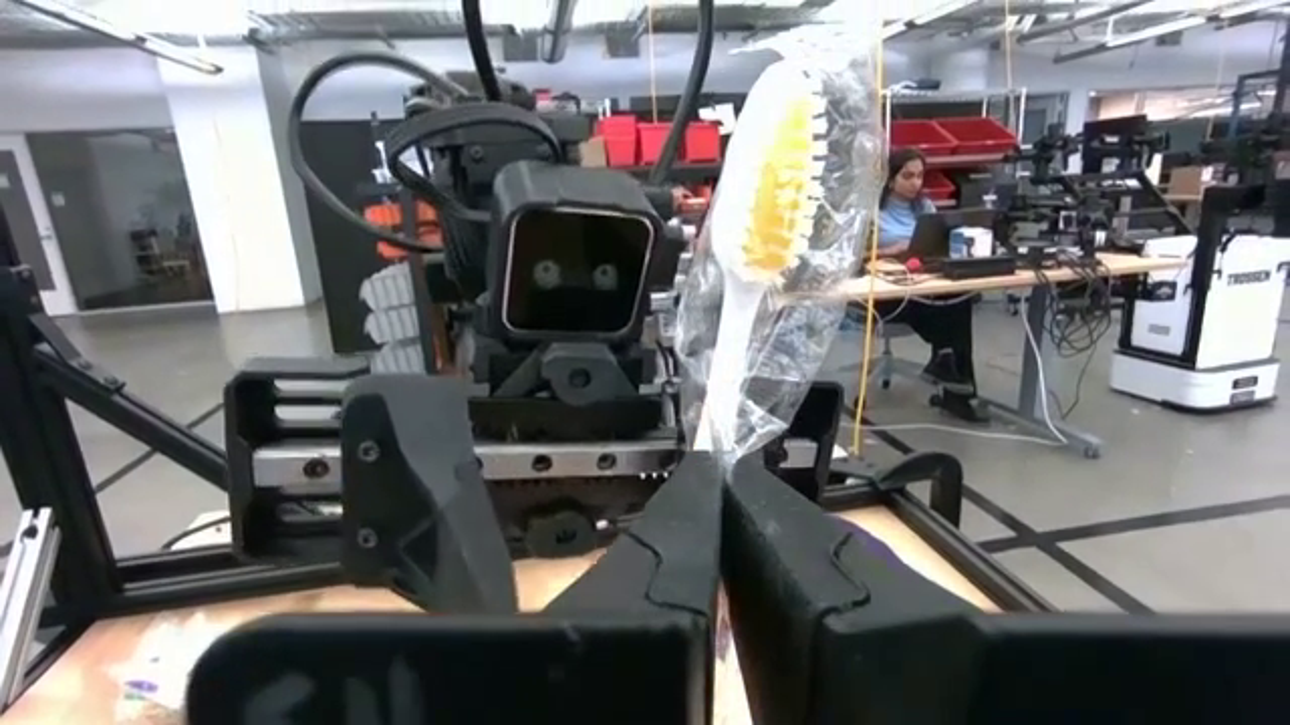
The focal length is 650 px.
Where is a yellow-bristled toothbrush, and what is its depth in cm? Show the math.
Position in the image: (772, 170)
Edges: (701, 450), (802, 68)
Apparent size = sqrt((802 - 701)^2 + (450 - 68)^2) = 395 px
Actual size ≈ 5.9 cm
Distance = focal length * actual size / apparent size = 650 * 5.9 / 395 = 9.7 cm
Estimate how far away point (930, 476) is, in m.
0.654
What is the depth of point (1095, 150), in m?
3.549
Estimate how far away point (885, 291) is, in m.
2.199
